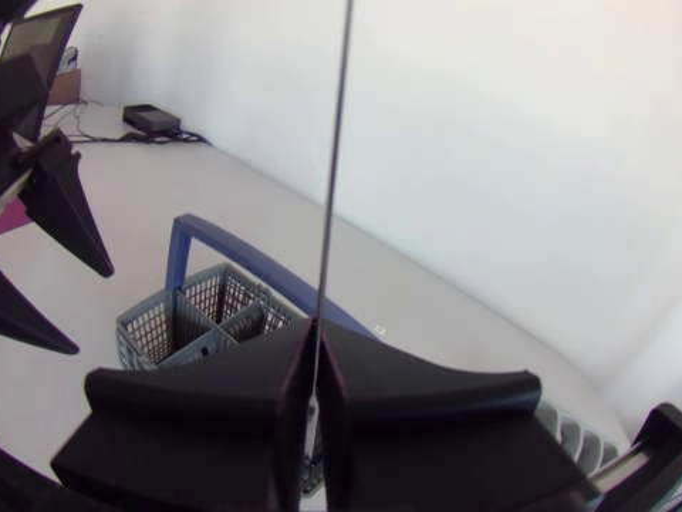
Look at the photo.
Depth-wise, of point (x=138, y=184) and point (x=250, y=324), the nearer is point (x=250, y=324).
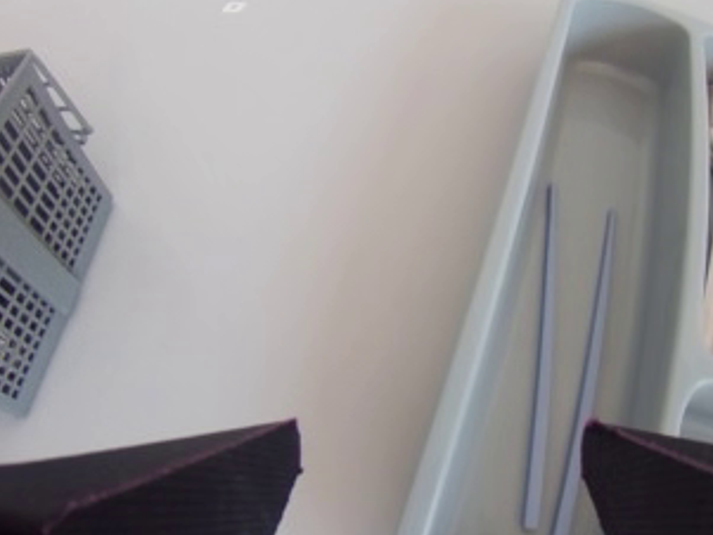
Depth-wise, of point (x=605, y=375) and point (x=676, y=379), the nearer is point (x=676, y=379).
